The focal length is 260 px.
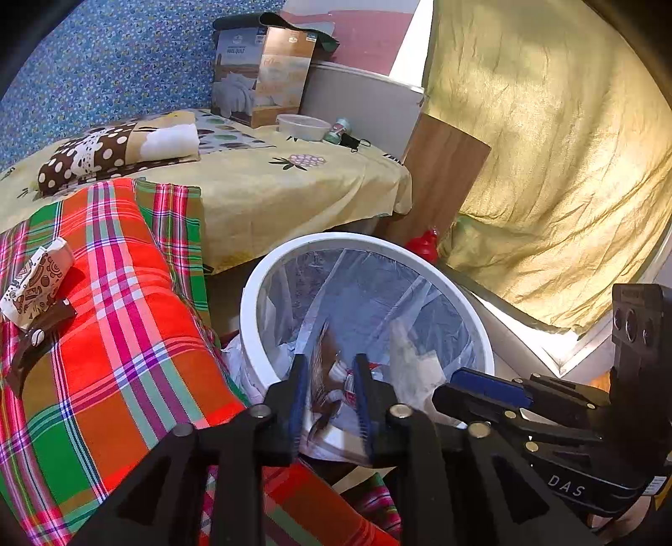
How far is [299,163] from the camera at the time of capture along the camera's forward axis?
0.66 metres

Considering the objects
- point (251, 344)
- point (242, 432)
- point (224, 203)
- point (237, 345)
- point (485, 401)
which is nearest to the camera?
point (242, 432)

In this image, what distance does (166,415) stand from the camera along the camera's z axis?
111 mm

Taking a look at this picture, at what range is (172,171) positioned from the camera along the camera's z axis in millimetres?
463

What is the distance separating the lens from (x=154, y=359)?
0.13 metres

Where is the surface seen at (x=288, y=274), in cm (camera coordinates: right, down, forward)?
(-4.6, -2.1, 26.4)

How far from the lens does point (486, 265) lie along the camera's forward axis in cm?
90.7

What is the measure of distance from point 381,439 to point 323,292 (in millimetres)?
260

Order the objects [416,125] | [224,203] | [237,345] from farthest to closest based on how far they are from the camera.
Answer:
[416,125]
[224,203]
[237,345]

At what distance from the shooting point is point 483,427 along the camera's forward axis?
6.5 cm

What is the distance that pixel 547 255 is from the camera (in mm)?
757

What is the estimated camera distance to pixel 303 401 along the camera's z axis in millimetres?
89

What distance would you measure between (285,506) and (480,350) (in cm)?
22.1

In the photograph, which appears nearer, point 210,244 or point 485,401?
point 485,401

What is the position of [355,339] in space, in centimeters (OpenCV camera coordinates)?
(3.1, 6.1, 35.0)

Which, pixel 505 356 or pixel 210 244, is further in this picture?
pixel 505 356

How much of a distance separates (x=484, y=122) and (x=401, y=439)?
1026 mm

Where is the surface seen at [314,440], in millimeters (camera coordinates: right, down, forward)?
(-11, 84, 134)

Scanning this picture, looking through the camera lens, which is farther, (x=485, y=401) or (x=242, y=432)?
(x=485, y=401)

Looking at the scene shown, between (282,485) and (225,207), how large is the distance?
0.49m

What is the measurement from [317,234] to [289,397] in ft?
0.70

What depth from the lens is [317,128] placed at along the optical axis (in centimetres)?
88.6

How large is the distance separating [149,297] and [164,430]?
0.10m
